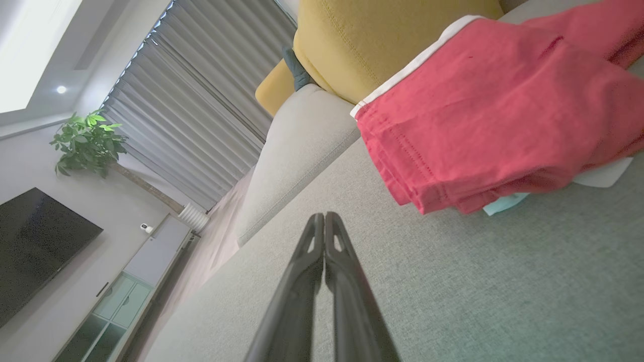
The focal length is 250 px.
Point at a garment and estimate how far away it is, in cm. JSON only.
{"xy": [508, 111], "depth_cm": 15.1}
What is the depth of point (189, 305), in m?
0.519
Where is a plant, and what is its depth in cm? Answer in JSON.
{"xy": [88, 141], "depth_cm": 274.2}
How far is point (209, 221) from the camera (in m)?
3.485
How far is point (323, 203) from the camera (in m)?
0.351
